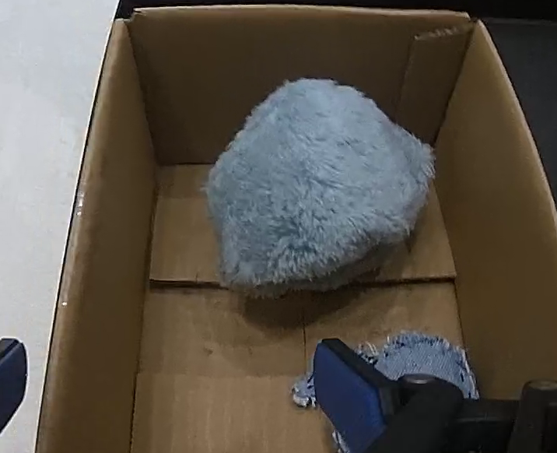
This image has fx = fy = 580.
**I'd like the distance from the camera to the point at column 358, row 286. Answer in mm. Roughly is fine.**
253

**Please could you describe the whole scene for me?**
The view looks down into an open brown cardboard box containing a fluffy, blue-grey object and a piece of blue, frayed, denim-like fabric. Dark blue and black gripper parts are visible along the lower part of the picture. A pale surface lies to the left of the box, and a dark area is visible at the upper right.

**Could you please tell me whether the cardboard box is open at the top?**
Yes, the cardboard box is open at the top.

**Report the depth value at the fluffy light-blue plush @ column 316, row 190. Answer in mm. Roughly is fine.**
192

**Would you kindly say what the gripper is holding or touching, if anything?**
The gripper doesn't appear to be holding anything, though one of its fingers overlaps a frayed piece of denim-like fabric in view, so contact with it can't be ruled out.

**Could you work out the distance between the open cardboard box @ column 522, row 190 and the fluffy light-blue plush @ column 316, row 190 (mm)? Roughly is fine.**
72

